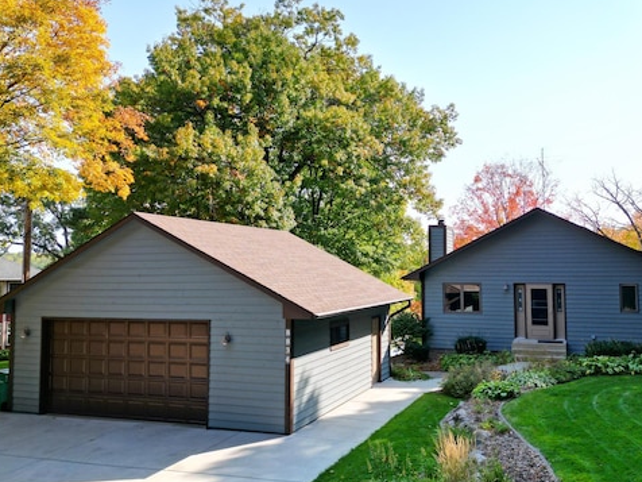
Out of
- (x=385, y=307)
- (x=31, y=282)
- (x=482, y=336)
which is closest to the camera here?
(x=31, y=282)

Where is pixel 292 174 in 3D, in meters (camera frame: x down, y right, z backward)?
(-3.18, -1.35, -25.07)

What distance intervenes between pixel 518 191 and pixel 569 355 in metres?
17.7

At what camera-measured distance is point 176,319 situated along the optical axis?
37.1 feet

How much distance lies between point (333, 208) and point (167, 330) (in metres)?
15.1

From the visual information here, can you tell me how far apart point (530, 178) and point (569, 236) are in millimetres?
16027

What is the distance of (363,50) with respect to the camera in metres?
28.5

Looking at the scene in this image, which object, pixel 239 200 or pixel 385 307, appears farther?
pixel 239 200

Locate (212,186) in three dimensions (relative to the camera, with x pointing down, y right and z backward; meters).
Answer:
(-2.17, -4.30, -21.21)

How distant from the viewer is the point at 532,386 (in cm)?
1246

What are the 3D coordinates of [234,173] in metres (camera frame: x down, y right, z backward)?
(-2.71, -3.44, -21.09)

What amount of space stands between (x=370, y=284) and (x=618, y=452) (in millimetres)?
9654

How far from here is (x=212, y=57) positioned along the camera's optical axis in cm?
2348

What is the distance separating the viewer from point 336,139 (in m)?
23.8

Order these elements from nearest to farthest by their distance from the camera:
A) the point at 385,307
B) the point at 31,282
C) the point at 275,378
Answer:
the point at 275,378
the point at 31,282
the point at 385,307

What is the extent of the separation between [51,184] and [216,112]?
34.5 feet

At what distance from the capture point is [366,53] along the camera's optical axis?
28.6m

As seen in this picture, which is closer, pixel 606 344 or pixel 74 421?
pixel 74 421

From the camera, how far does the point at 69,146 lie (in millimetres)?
14262

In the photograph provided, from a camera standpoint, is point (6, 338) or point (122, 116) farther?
point (6, 338)

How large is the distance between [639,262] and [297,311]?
44.3ft

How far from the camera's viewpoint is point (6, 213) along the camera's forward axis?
3681cm

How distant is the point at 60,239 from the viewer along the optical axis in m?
39.0
